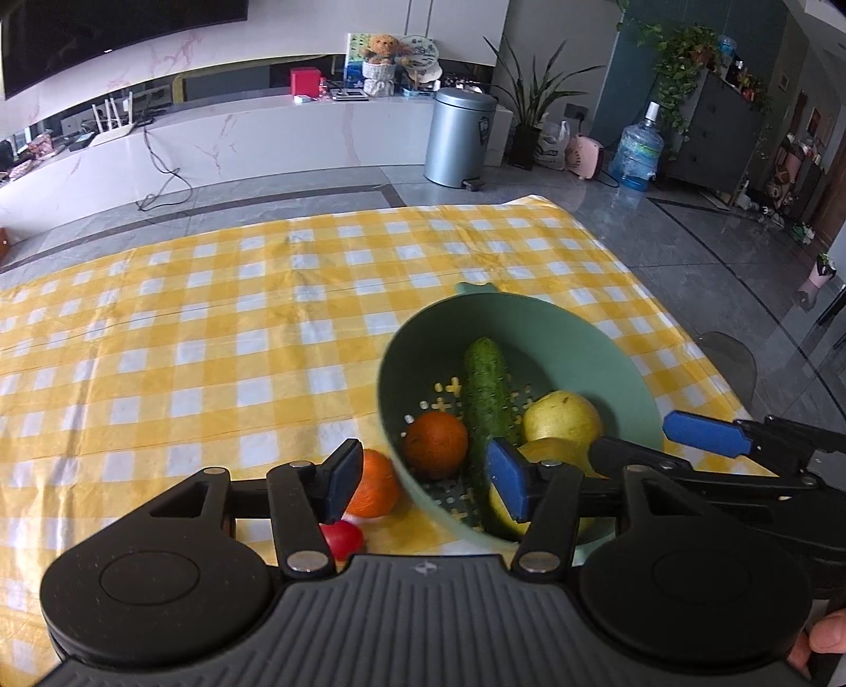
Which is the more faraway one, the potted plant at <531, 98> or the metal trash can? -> the potted plant
